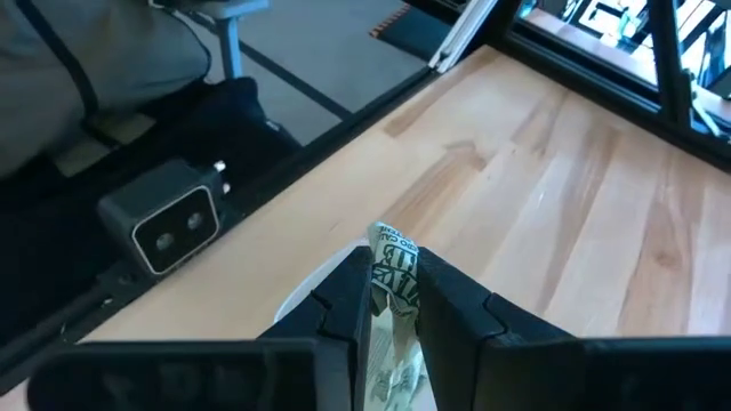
Operator: Is the surface at (294, 93) nearer the camera than the surface at (266, 122), or is it the reverse?
Robot: It looks like the surface at (266, 122) is nearer.
Operator: the camera and the surface at (515, 93) more than 50 centimeters apart?
Robot: No
Operator: Compute the depth of the surface at (114, 64) in camera coordinates.
Robot: That's 43.2 centimeters.
Operator: distance camera the surface at (149, 319)
Robot: It's about 19.4 centimeters away.
Operator: Range to the surface at (527, 123)?
Robot: Its depth is about 37.8 centimeters.
Operator: How far back from the lens is the surface at (506, 234)?
Robot: Depth: 27.9 centimeters.
